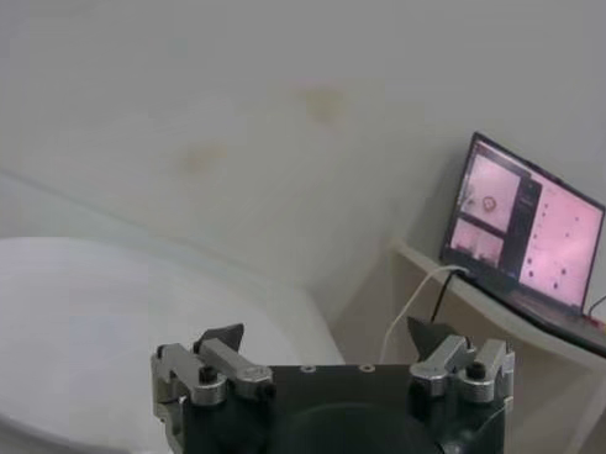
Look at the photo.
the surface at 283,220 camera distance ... 73.8 centimeters.
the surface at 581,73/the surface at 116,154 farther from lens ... The surface at 581,73.
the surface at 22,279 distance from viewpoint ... 36.3 centimeters.
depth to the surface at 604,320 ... 93.5 centimeters.
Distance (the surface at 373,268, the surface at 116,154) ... 50.2 centimeters.
